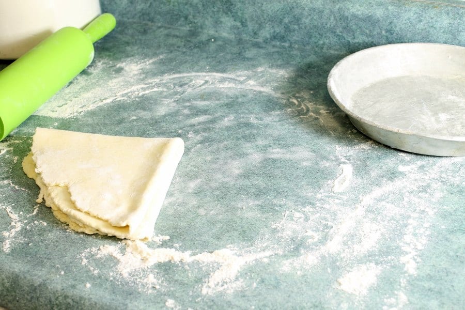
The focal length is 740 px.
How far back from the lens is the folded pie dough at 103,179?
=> approx. 770mm
